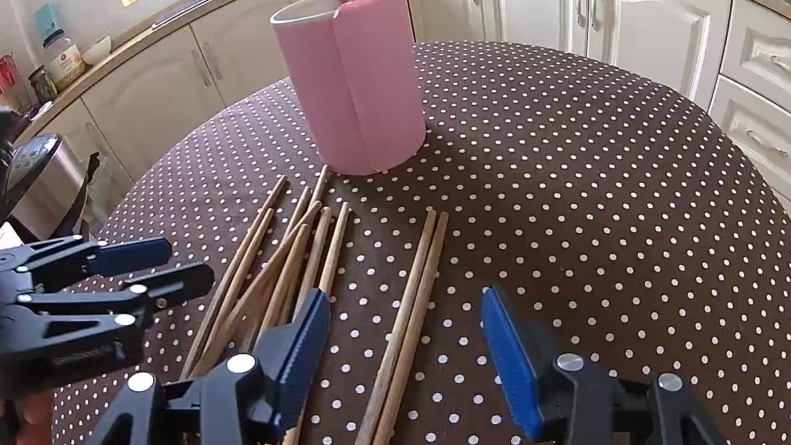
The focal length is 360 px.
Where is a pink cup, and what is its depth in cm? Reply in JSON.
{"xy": [347, 54], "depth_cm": 17.4}
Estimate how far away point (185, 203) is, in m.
0.249
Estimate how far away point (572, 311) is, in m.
0.142
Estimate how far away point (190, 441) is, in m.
0.117
